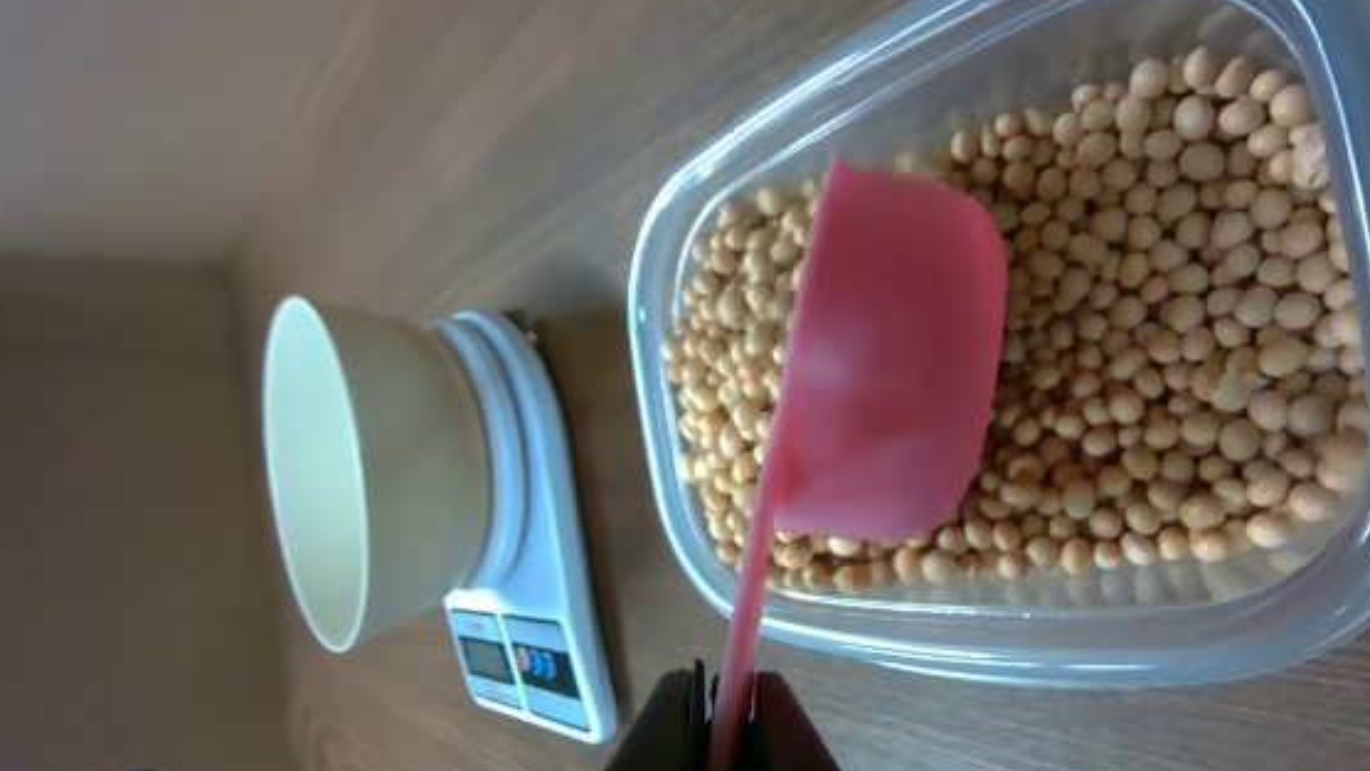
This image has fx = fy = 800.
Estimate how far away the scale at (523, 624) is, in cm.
40.8
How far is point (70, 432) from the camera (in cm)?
93.4
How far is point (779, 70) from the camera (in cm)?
26.1
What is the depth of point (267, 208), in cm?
83.6
